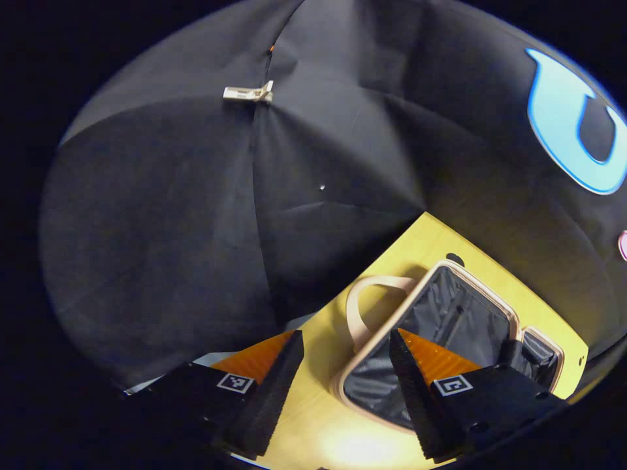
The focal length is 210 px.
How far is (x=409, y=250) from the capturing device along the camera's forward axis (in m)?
0.417

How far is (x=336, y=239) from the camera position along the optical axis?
67.0 cm

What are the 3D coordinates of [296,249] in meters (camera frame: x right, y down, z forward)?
(-0.054, 0.048, 0.641)

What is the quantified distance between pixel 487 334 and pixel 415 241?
29.2 cm

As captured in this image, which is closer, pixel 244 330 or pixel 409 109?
pixel 409 109

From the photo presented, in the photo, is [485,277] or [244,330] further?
[244,330]

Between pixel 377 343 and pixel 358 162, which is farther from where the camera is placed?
pixel 358 162

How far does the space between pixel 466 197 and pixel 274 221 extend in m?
0.492

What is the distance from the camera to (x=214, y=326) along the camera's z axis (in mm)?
585

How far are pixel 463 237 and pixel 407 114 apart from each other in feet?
1.356

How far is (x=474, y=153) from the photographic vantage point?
0.305m

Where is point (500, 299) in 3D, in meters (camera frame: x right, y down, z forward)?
(0.332, 0.136, 0.254)

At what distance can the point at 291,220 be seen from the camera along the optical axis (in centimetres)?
57.2

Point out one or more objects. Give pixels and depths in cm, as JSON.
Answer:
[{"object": "clip", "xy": [249, 93], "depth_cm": 28.0}]

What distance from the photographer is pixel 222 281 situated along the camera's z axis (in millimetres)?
511

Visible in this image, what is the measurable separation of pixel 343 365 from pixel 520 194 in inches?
19.44

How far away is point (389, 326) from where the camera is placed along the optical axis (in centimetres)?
22.1

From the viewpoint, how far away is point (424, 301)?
0.256 m
